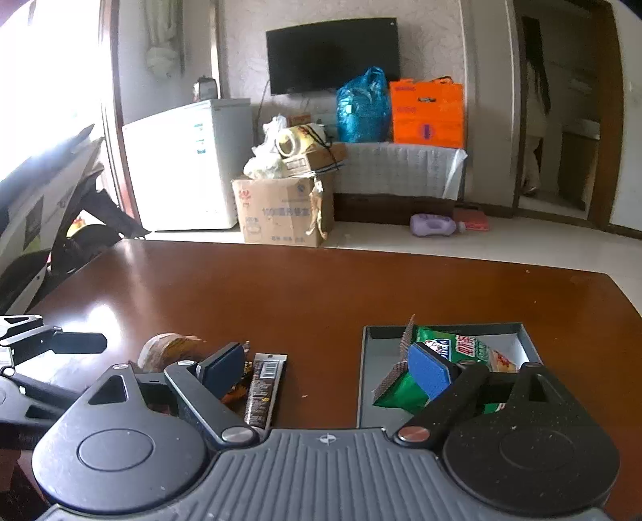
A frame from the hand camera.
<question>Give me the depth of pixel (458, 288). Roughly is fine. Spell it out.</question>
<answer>forty-two centimetres</answer>
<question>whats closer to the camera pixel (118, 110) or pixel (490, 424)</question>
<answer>pixel (490, 424)</answer>
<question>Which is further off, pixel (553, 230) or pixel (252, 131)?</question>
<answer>pixel (252, 131)</answer>
